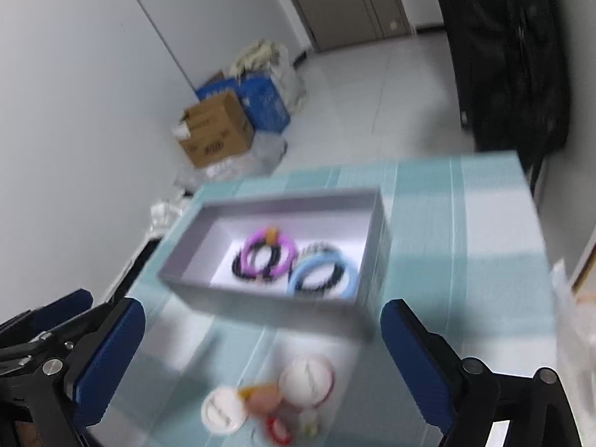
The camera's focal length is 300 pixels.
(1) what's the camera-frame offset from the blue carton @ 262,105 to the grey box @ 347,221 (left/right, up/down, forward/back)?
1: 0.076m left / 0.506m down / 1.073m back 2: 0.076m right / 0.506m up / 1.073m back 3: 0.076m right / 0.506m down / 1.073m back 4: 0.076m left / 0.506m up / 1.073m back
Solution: 3: 0.076m right / 0.506m down / 1.073m back
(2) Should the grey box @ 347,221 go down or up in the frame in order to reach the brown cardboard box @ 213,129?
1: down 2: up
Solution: 2: up
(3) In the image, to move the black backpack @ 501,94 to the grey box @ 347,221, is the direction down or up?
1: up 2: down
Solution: 2: down
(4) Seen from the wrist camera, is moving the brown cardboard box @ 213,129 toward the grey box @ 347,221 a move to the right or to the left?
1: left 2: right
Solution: 2: right
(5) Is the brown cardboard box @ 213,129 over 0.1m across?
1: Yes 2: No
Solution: 1: Yes
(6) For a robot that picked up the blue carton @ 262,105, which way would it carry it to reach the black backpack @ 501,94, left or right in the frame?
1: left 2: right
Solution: 2: right
